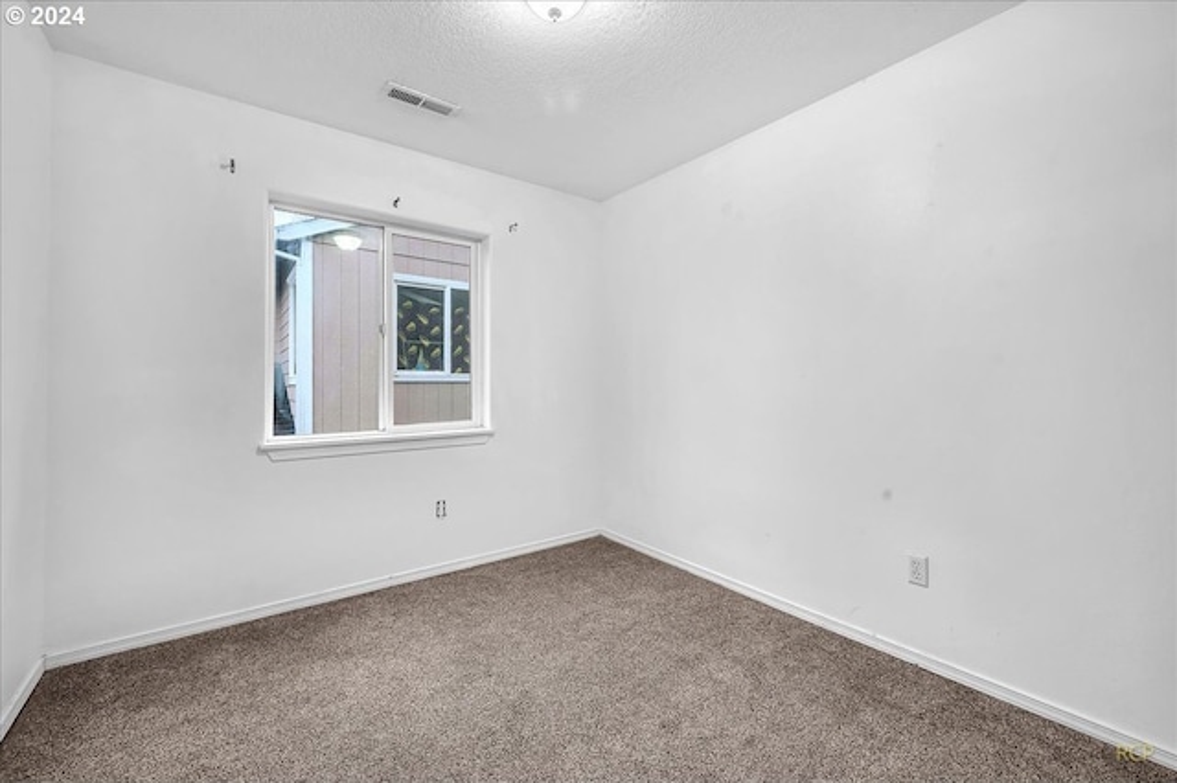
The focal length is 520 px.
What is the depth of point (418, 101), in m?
2.559
